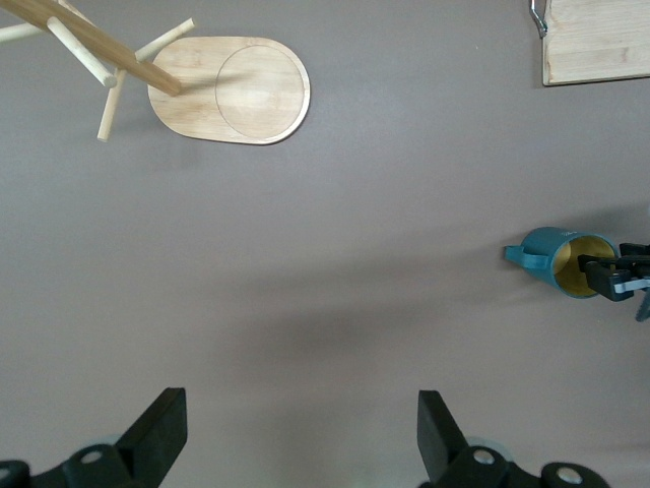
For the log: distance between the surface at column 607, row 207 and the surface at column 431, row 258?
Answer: 25.9 centimeters
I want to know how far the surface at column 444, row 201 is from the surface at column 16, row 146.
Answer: 61.1 centimeters
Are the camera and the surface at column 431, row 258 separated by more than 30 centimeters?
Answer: Yep
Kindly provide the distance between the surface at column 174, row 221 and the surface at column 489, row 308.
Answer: 47.9 centimeters
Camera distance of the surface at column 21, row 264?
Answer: 58.4 centimeters
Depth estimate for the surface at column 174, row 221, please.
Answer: 56.8 centimeters
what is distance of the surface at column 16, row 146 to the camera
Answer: 55.4 centimeters
